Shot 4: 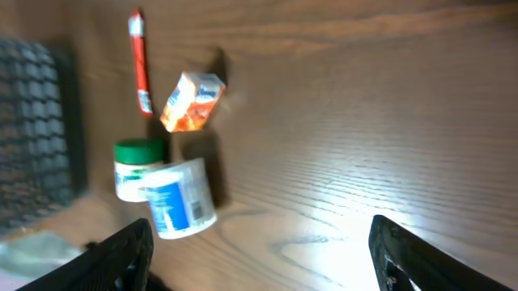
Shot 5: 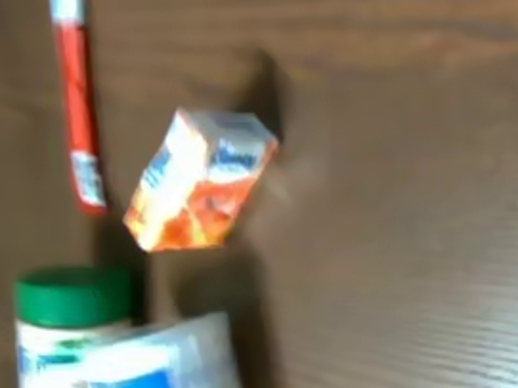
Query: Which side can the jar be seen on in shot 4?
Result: Left.
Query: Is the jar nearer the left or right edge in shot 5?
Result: Left.
